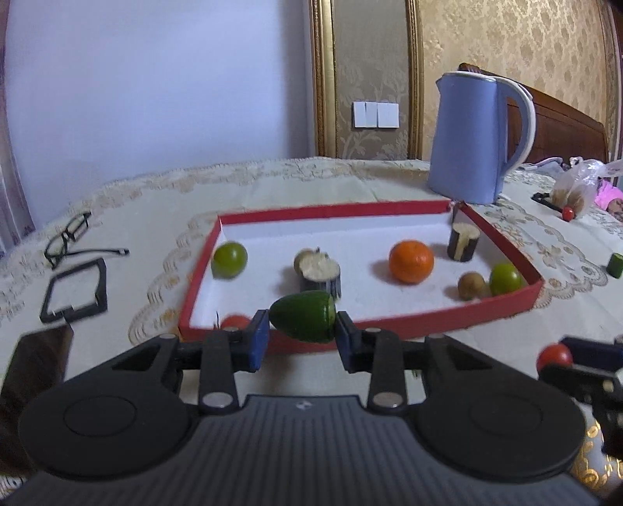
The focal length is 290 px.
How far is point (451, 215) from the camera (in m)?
0.364
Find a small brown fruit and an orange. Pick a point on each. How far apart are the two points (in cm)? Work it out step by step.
Small brown fruit: pixel (470, 286), depth ≈ 22.9 cm
Orange: pixel (411, 261), depth ≈ 25.3 cm
Gap across the image ≈ 5.7 cm
Depth gap = 25.3 − 22.9 = 2.4 cm
Distance = √(gap across the image² + depth gap²) = √(5.7² + 2.4²) = 6.2 cm
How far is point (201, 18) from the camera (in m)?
0.697
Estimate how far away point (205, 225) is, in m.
0.397
